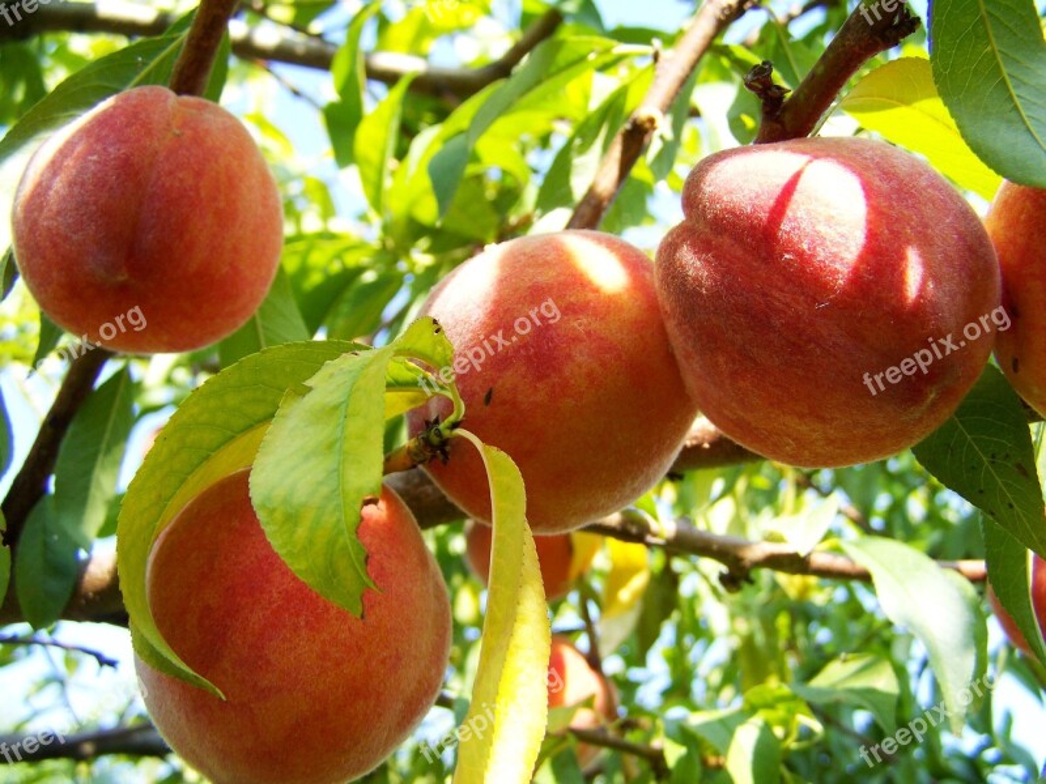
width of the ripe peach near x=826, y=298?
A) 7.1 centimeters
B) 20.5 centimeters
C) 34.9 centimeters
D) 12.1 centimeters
A

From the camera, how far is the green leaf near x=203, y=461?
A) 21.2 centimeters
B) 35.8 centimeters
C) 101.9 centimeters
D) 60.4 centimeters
B

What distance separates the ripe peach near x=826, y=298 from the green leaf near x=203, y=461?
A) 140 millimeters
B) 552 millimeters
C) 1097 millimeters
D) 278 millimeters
A

